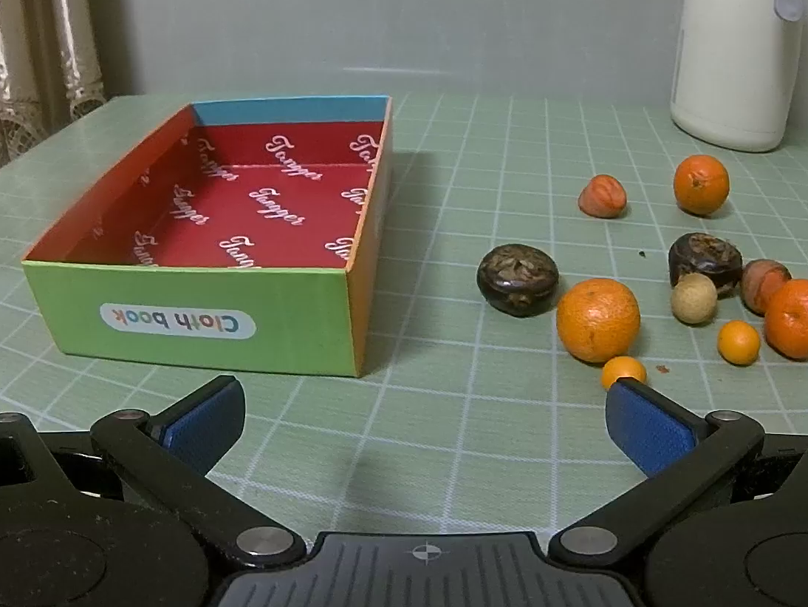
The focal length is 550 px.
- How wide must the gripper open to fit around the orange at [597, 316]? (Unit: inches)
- 1.5 inches
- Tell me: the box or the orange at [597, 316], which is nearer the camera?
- the orange
